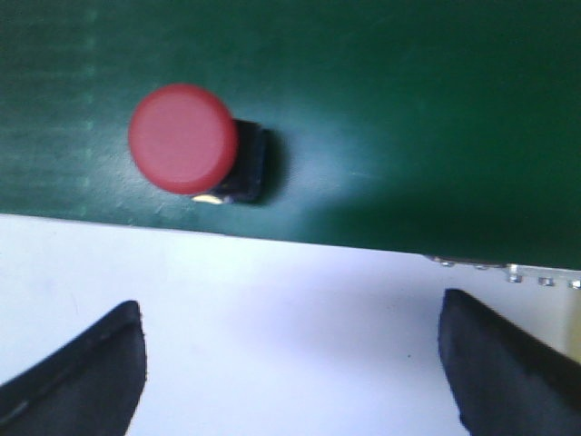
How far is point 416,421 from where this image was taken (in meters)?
0.282

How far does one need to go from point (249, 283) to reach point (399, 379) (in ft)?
0.369

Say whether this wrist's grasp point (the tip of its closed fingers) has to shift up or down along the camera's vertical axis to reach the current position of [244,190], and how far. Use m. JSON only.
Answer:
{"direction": "up", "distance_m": 0.039}

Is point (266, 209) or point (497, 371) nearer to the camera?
point (497, 371)

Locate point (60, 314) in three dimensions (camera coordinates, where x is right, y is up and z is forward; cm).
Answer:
(-15.6, -7.3, 30.9)

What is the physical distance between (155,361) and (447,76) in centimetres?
24.9

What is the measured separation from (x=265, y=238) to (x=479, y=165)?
0.350 feet

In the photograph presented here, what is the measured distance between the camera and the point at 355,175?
0.215m

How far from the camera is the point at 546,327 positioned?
0.272 metres

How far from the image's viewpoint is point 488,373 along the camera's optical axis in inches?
3.61

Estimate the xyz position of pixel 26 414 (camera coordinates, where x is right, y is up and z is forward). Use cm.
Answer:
(-3.9, -3.1, 6.7)

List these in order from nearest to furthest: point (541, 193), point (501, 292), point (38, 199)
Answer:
point (541, 193) < point (38, 199) < point (501, 292)

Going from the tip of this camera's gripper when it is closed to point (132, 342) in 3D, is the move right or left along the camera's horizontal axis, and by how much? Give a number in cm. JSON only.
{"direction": "left", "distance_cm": 3.9}

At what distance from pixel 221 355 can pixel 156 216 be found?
0.388 ft

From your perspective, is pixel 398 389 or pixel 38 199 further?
pixel 398 389

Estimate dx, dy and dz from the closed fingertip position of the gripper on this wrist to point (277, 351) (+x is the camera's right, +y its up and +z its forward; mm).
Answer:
(-10, -62, 175)

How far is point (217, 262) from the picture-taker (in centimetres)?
29.6

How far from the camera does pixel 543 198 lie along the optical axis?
205mm

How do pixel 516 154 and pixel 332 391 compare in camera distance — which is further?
pixel 332 391

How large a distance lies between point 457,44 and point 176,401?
0.891ft

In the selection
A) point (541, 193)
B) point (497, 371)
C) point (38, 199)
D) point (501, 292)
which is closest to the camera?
point (497, 371)

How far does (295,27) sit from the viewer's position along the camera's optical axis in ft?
0.716

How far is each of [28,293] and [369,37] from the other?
0.277 meters

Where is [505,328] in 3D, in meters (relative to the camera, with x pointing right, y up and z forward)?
(0.044, -0.025, 0.091)

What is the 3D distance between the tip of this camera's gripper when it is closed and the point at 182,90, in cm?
8.8

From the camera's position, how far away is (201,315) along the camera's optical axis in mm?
298

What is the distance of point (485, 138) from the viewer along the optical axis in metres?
0.208
